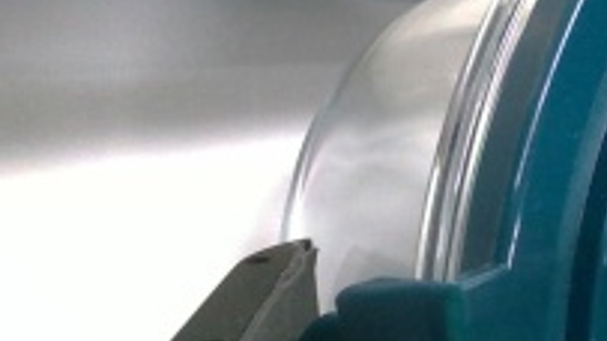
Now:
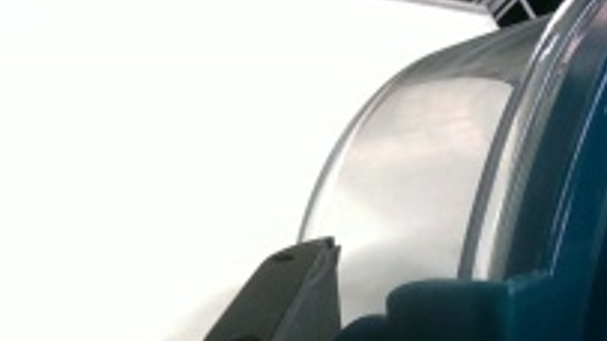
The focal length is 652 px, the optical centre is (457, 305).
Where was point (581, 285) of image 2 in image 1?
on the gripper
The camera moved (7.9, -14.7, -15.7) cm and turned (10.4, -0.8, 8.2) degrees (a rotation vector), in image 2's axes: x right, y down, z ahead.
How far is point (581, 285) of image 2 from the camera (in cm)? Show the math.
In image 1: it moves with the camera, so can't triangulate
Estimated depth ≈ 9.3 cm
